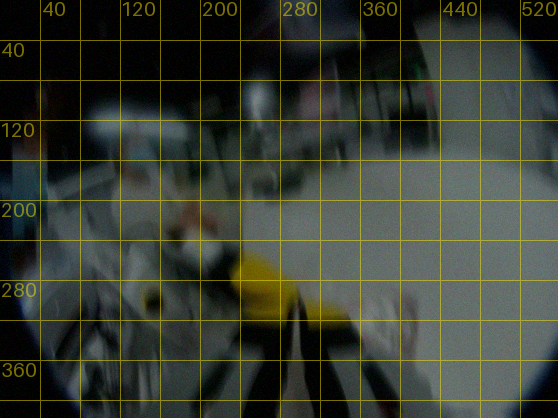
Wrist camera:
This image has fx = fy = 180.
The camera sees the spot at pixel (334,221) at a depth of twelve inches.
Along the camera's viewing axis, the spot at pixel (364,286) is seven inches out.
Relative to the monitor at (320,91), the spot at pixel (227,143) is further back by one hundred twenty-four inches.
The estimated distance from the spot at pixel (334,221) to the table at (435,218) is seven inches.
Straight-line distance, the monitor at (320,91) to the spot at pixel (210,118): one hundred sixty-six inches.
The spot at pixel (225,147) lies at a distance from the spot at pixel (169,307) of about one hundred sixty-four inches.
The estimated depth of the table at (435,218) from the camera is nine inches.
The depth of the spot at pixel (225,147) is one hundred forty-seven inches.
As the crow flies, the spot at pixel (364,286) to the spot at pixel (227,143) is one hundred sixty-six inches.
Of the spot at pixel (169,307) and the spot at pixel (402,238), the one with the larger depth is the spot at pixel (402,238).
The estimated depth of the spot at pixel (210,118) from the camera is one hundred forty-six inches.
